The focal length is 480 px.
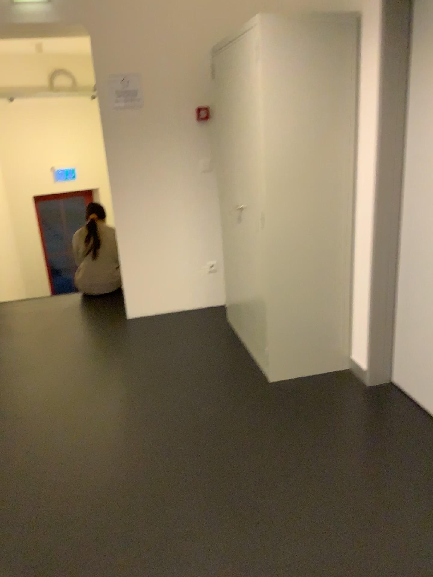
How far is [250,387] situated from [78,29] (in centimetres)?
261

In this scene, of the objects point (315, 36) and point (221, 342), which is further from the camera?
point (221, 342)

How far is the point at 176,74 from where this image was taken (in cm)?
344

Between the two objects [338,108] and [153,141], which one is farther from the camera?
[153,141]

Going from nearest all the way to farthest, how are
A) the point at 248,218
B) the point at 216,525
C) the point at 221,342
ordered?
the point at 216,525 → the point at 248,218 → the point at 221,342

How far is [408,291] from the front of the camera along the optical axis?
2359mm

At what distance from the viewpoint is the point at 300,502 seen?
1.89 meters

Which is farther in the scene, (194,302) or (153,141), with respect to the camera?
(194,302)

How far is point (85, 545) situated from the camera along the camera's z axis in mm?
1759

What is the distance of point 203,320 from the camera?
3820 millimetres

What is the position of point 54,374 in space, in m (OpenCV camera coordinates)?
(-1.02, 0.58, 3.05)

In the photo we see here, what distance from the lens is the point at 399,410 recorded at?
96.6 inches

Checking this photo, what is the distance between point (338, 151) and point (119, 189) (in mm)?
1735

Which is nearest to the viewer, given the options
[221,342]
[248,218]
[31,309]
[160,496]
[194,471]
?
[160,496]

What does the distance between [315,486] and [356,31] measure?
2.10 metres

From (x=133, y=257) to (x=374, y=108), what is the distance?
2120 millimetres

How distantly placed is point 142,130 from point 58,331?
165 cm

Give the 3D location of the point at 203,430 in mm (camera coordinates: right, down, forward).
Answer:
(-62, 739, 2389)

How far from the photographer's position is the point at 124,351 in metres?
3.32

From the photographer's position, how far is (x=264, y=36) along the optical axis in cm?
227

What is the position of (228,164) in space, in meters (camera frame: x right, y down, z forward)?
(0.07, -0.72, 2.92)

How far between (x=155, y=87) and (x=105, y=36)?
1.50 ft

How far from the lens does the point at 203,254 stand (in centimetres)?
388
